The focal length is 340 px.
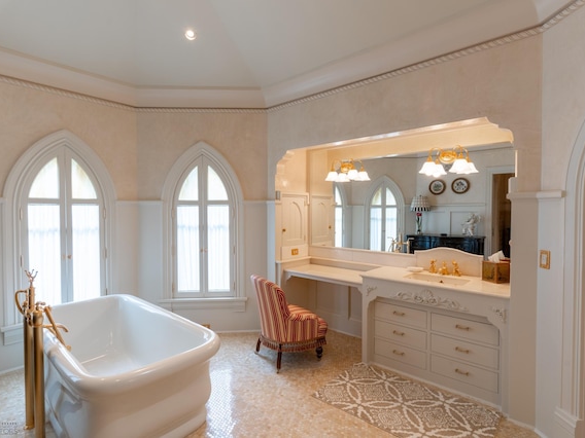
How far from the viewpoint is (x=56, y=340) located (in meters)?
2.49

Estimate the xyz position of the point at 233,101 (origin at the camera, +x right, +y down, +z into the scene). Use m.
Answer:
(-0.74, -1.47, 4.29)

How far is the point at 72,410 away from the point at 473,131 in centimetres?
397

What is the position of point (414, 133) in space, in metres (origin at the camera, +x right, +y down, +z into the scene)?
(1.17, -0.83, 3.33)

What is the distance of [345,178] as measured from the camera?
434 centimetres

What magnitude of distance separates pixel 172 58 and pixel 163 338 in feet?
9.93

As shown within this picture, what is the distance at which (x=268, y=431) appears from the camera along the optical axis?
250 cm

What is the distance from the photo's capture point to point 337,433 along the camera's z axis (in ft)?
8.12

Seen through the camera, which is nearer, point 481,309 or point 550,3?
point 550,3

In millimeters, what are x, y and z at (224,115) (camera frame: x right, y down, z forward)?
(-871, -1312, 4358)

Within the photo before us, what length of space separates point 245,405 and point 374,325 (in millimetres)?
1478

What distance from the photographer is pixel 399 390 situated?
3052 millimetres

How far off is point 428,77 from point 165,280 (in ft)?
12.2

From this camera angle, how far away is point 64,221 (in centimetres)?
380

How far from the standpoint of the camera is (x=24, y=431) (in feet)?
8.12

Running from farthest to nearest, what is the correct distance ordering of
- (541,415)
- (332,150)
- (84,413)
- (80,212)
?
(332,150) → (80,212) → (541,415) → (84,413)

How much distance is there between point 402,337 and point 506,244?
1280 mm

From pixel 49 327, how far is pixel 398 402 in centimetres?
273

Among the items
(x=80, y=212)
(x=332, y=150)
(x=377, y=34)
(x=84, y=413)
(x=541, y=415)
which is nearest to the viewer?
(x=84, y=413)

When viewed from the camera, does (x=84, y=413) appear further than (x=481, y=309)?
No

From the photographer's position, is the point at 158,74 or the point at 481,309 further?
the point at 158,74

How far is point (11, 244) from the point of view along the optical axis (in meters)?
3.40

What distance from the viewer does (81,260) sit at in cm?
395
